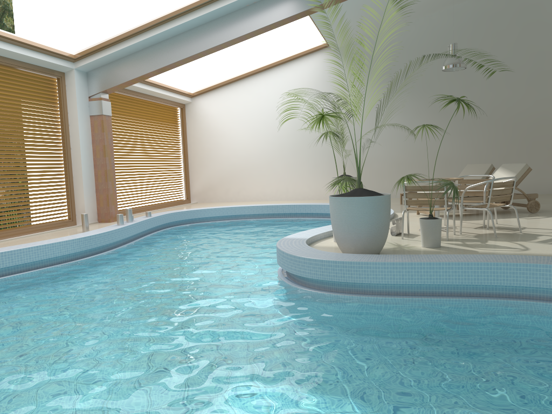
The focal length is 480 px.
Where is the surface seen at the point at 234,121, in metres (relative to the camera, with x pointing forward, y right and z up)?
(14.14, -1.22, 2.53)

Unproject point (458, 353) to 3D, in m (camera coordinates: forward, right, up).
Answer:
(3.06, 1.17, -0.94)

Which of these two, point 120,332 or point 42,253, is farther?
point 42,253

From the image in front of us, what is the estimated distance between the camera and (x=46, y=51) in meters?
8.44

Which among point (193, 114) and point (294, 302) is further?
point (193, 114)

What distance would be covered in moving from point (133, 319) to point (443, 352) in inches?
98.7

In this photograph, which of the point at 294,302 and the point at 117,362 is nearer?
the point at 117,362

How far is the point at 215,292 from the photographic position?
4.86 meters

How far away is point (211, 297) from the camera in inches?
184

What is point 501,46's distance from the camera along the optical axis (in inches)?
478

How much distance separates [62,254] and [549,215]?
25.0 ft

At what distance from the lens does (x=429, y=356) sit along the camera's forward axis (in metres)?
3.04

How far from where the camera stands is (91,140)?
9749 millimetres

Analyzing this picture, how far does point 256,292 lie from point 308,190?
9.16m

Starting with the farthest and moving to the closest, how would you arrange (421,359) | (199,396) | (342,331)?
(342,331), (421,359), (199,396)

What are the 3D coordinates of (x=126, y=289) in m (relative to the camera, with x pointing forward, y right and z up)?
(5.16, -1.61, -0.89)

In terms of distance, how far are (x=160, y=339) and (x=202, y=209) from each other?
788 centimetres

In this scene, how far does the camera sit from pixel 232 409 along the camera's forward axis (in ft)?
8.12

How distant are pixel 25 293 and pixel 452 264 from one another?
440cm

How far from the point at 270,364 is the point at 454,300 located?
2.01 metres

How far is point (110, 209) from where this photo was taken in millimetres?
9817

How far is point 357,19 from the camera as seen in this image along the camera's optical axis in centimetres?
1118

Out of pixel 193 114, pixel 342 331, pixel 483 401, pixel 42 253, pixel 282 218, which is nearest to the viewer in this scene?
pixel 483 401
